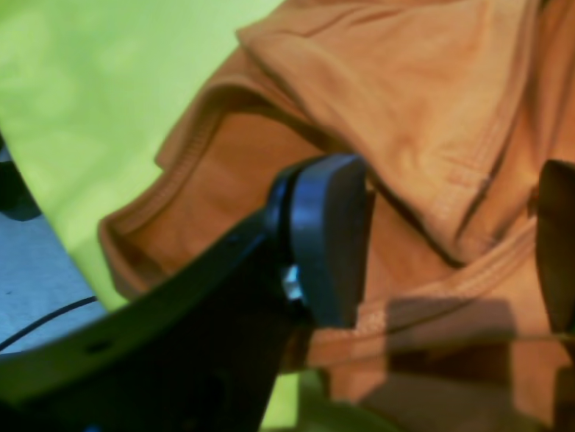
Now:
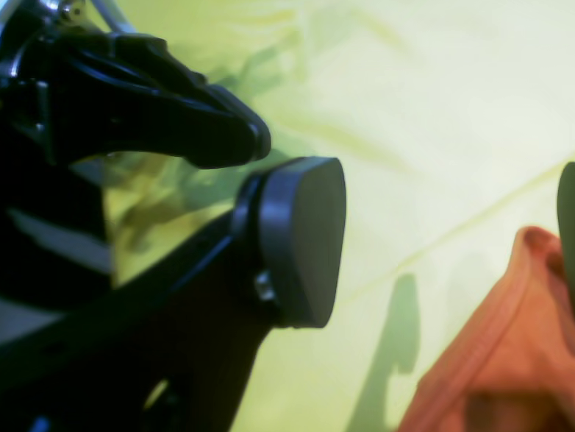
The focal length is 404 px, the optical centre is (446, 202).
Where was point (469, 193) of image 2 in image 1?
out of view
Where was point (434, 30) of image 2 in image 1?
out of view
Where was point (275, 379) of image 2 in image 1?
[161, 28]
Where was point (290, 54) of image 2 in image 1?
out of view
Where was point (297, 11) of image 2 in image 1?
out of view
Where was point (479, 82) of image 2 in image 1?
out of view
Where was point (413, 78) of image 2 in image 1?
out of view
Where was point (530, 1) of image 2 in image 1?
out of view
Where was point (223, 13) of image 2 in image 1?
out of view
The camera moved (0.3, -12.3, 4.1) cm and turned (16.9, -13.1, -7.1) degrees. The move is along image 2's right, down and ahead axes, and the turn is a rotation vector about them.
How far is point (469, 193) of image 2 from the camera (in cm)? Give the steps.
Match in image 1: out of view, so can't triangulate
Depth by eye: about 22.3 cm
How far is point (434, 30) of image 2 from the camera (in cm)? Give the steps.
Match in image 1: out of view, so can't triangulate
Depth by eye: about 27.5 cm
